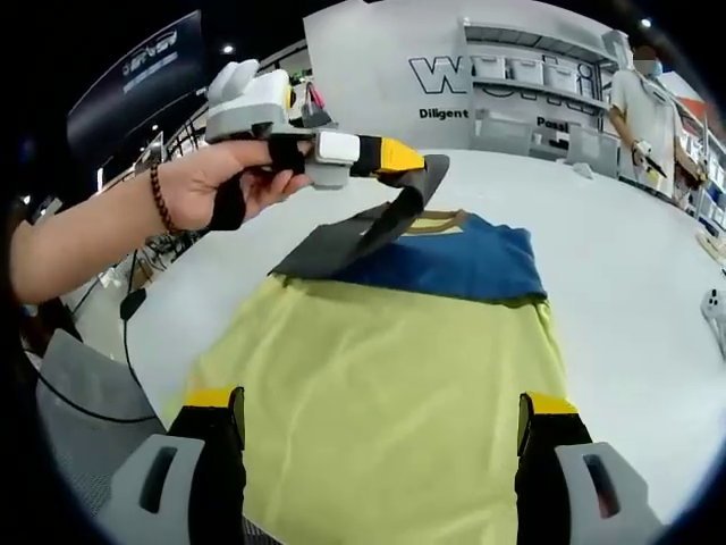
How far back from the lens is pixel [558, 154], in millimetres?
1354 mm.
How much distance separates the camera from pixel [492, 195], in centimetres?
43.3 cm.
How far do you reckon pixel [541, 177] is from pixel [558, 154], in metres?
1.535 m.
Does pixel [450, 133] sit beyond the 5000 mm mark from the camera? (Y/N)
N.
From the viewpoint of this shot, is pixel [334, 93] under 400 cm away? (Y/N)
Y.
